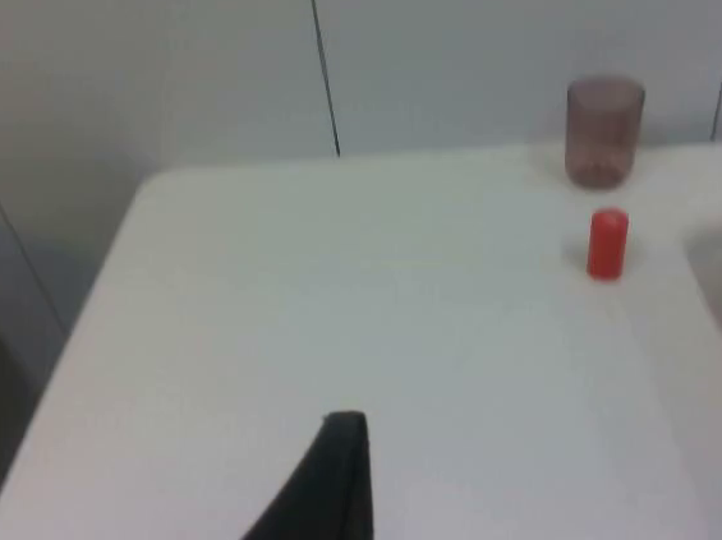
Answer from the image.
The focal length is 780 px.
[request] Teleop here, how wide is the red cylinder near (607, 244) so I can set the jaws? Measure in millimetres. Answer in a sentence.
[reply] A grasp on the red cylinder near (607, 244) requires a jaw opening of about 29mm.
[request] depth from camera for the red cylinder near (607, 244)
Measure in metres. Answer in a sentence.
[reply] The distance between the lens and the red cylinder near (607, 244) is 0.650m.
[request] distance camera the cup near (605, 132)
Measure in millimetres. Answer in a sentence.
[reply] Looking through the camera, the cup near (605, 132) is about 739mm away.
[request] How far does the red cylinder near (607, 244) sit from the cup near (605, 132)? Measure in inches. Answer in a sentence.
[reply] A straight line from the cup near (605, 132) to the red cylinder near (607, 244) would be 5.5in long.
